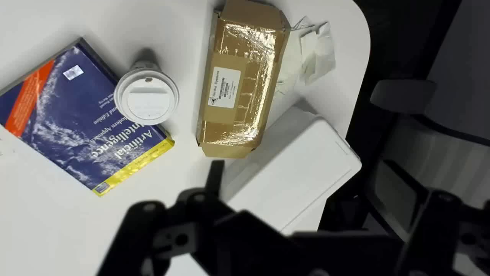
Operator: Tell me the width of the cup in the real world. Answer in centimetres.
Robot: Approx. 9.0 centimeters.
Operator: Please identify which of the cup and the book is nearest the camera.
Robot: The cup.
